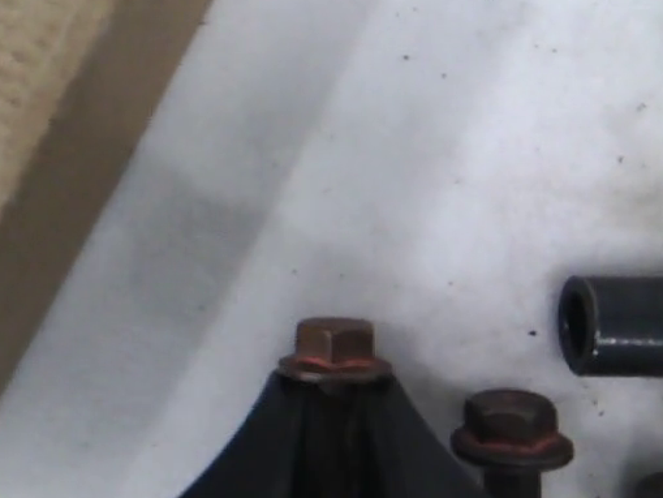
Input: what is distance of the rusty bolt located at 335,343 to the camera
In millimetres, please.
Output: The camera is 108mm from the rusty bolt located at 335,343.
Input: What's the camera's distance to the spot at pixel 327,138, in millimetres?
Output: Looks like 123mm.
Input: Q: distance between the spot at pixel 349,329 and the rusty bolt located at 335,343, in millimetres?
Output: They're about 4mm apart.
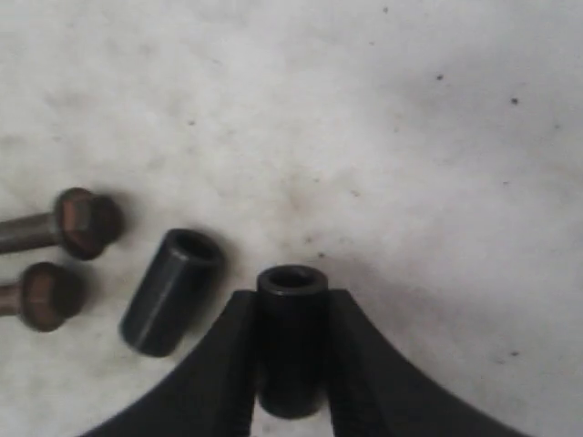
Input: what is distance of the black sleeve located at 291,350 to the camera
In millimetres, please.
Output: The camera is 105mm from the black sleeve located at 291,350.
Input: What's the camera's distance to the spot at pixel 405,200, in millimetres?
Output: Looks like 127mm.
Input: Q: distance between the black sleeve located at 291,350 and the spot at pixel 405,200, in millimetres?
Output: They're about 52mm apart.
